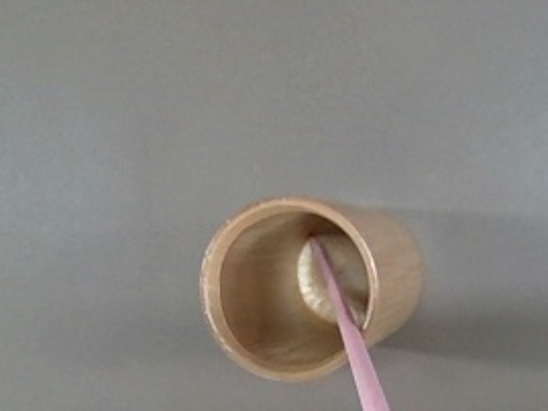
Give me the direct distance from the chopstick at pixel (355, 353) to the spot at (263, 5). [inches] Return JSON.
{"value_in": 9.8}

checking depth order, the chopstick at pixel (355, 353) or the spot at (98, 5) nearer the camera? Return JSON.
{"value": "chopstick at pixel (355, 353)"}

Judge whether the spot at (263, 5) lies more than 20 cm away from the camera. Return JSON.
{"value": true}

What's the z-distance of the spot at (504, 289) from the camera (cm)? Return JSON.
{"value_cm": 43.2}

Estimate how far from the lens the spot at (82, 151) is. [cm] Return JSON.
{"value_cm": 52.6}

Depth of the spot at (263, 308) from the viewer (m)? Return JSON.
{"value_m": 0.423}

